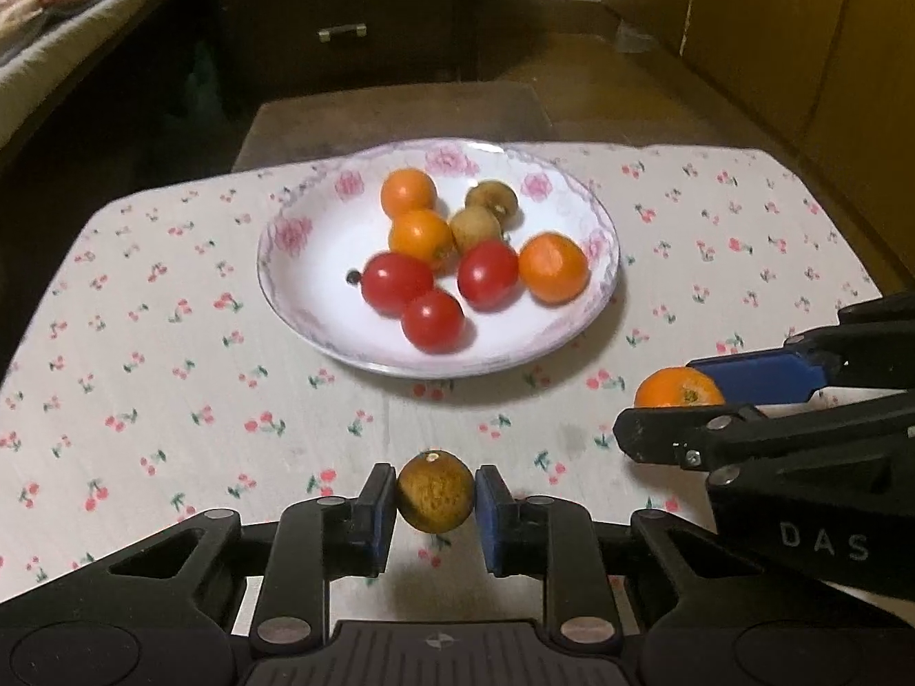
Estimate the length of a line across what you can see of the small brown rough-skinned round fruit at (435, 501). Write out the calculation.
True size ≈ 2.6 cm
Edges: (435, 450), (435, 535)
Size in pixels = 535 − 450 = 85 px
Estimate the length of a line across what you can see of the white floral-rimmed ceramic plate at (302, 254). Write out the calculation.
True size ≈ 18.1 cm
Edges: (257, 270), (620, 249)
Size in pixels = √((620 − 257)² + (270 − 249)²) = 364 px
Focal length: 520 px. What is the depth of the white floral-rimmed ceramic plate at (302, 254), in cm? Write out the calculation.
Depth = focal length × true size / size in pixels = 520 × 18.1 / 364 = 25.9 cm
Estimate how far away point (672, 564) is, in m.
0.074
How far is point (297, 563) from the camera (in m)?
0.079
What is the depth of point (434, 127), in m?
0.409
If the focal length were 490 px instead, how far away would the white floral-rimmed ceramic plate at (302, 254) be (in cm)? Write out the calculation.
Depth = focal length × true size / size in pixels = 490 × 18.1 / 364 = 24.4 cm
